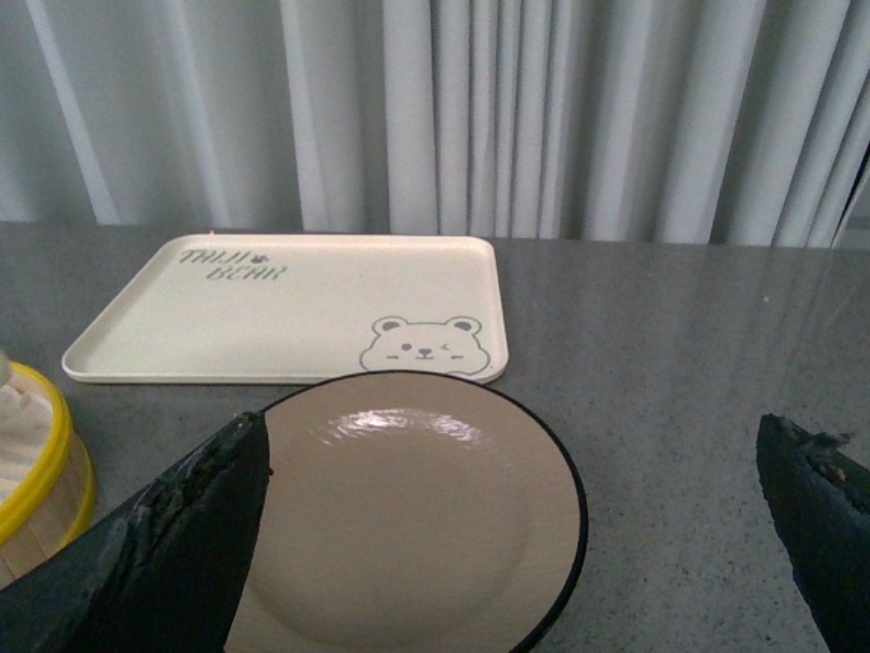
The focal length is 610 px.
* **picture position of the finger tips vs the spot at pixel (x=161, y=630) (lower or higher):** higher
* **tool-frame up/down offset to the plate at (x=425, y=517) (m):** 0.226 down
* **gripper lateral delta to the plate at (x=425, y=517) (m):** 0.024 to the left
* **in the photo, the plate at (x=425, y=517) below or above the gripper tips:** below
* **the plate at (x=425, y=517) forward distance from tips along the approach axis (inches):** 6.7
